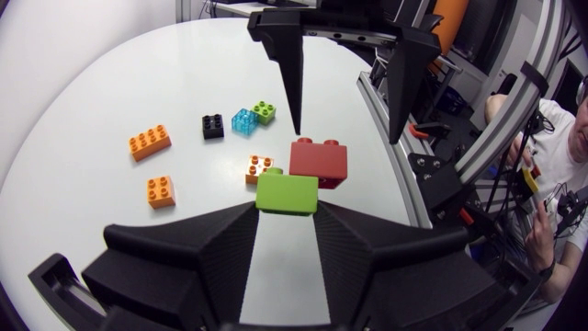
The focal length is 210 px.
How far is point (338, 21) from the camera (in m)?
0.132
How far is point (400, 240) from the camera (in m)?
0.041
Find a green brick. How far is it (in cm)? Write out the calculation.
Pixel: (287, 196)
Opposite edges: (257, 188), (317, 195)
Apparent span = sqrt((317 - 257)^2 + (195 - 188)^2) = 60 px
Real span ≈ 3.2 cm
Depth = focal length * real span / apparent span = 210 * 3.2 / 60 = 11.2 cm
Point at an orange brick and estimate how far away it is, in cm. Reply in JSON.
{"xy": [152, 141], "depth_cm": 25.3}
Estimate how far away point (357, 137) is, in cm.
35.2
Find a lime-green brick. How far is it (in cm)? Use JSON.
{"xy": [264, 109], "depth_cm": 32.7}
